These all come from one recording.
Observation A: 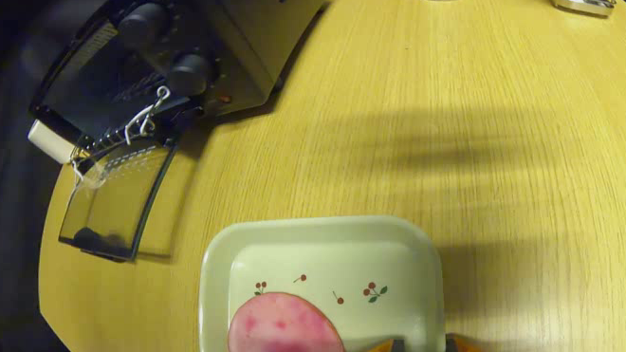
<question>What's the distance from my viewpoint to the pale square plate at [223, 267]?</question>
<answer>around 20.3 cm</answer>
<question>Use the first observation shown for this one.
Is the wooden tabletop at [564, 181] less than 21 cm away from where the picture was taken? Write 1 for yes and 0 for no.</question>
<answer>1</answer>
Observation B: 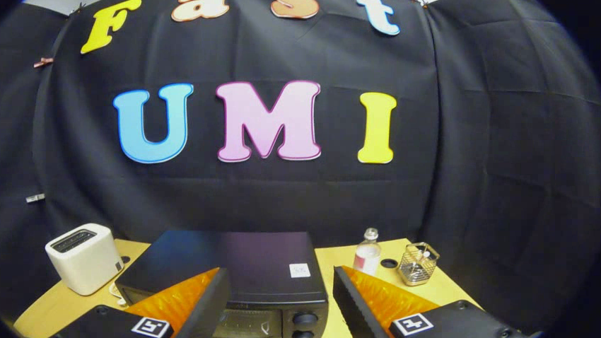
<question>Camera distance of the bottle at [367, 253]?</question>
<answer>around 53.2 cm</answer>
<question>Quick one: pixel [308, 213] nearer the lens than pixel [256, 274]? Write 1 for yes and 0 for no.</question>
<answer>0</answer>
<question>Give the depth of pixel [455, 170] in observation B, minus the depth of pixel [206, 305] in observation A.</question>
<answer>72.2 cm</answer>
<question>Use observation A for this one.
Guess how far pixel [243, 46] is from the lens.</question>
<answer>around 21.1 cm</answer>
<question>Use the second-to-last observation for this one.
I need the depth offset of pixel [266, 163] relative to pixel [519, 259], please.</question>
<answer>around 11.4 cm</answer>
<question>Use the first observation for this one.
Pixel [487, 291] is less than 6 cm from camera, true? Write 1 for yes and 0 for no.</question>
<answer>0</answer>
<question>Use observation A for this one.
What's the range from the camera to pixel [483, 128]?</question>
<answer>around 18.2 cm</answer>
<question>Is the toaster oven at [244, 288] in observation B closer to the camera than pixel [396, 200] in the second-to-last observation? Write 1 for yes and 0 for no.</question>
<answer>0</answer>
